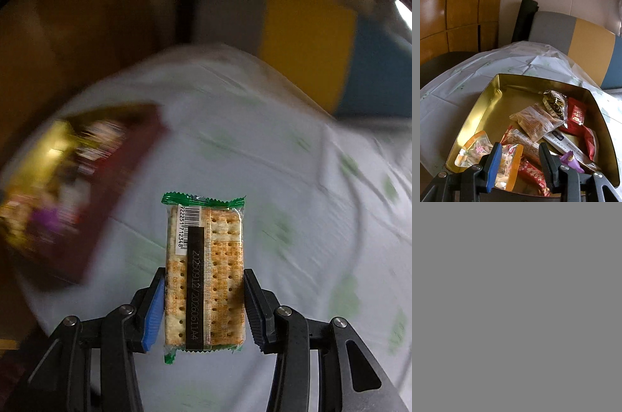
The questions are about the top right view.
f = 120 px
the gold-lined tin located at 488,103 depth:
11.1 inches
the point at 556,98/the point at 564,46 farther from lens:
the point at 564,46
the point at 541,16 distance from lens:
32.6 inches
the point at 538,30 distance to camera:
35.0 inches
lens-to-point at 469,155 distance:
5.7 inches
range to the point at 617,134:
10.0 inches
